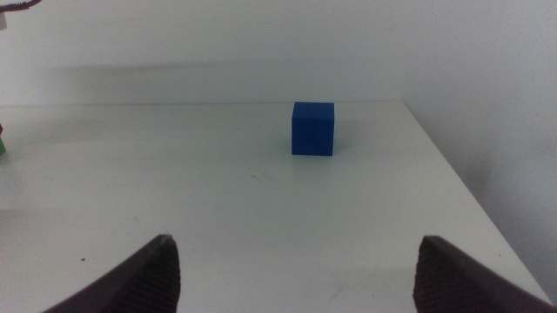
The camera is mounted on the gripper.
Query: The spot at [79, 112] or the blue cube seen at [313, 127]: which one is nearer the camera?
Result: The blue cube seen at [313, 127] is nearer the lens.
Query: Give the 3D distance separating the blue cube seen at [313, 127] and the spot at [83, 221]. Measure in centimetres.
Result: It's about 26.6 centimetres.
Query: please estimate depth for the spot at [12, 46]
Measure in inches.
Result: Approximately 24.3 inches.
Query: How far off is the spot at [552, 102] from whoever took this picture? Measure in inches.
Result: Depth: 19.5 inches.
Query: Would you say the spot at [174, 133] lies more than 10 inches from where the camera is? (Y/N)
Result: Y
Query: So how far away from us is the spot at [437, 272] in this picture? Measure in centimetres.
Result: 10.4 centimetres.
